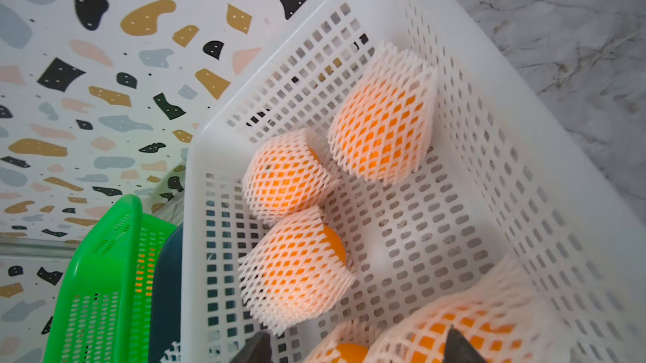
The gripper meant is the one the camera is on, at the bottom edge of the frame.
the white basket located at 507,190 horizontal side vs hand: right
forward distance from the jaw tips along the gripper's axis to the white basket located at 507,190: 6.7 cm
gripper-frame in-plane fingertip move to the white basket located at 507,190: right 8.3 cm / up 2.9 cm
